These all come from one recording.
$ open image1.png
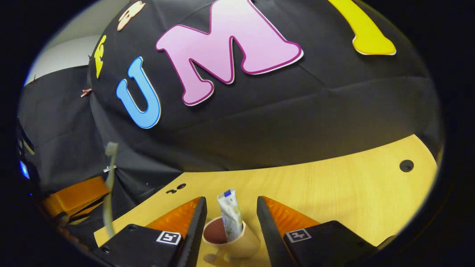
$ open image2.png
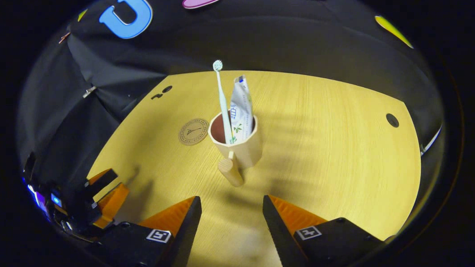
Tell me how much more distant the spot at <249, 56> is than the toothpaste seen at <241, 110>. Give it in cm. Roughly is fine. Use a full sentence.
The spot at <249, 56> is farther from the camera than the toothpaste seen at <241, 110> by 20 centimetres.
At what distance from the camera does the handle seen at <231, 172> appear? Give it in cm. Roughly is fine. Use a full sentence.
The distance from the camera to the handle seen at <231, 172> is 18 centimetres.
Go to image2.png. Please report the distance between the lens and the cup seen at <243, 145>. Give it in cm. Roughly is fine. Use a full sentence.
Measured from the camera, the cup seen at <243, 145> is 20 centimetres away.
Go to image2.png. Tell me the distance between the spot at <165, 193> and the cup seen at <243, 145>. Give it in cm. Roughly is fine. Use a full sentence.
The actual distance between the spot at <165, 193> and the cup seen at <243, 145> is close to 22 centimetres.
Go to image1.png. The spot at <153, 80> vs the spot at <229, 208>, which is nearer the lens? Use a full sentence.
Of the spot at <153, 80> and the spot at <229, 208>, nearest the camera position is the spot at <229, 208>.
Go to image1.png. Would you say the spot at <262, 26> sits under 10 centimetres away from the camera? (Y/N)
N
